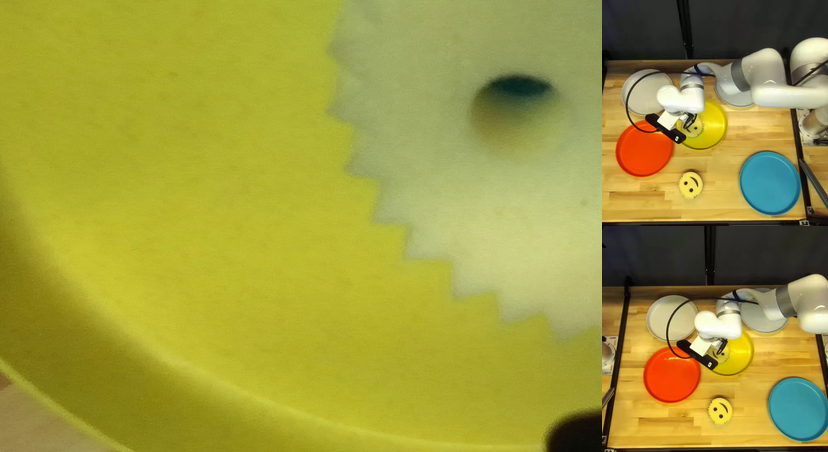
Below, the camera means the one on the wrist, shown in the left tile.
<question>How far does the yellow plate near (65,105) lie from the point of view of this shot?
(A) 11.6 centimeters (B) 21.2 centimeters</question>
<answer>(B) 21.2 centimeters</answer>
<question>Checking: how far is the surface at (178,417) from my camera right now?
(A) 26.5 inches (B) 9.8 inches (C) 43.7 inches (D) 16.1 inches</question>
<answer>(B) 9.8 inches</answer>
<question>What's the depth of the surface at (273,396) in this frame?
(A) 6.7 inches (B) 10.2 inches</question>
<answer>(B) 10.2 inches</answer>
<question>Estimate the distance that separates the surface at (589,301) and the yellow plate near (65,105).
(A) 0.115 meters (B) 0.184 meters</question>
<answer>(A) 0.115 meters</answer>
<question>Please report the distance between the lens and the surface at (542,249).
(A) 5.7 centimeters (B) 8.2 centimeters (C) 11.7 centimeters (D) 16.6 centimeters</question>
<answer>(D) 16.6 centimeters</answer>
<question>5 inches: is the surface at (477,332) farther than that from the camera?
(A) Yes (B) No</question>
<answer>(A) Yes</answer>
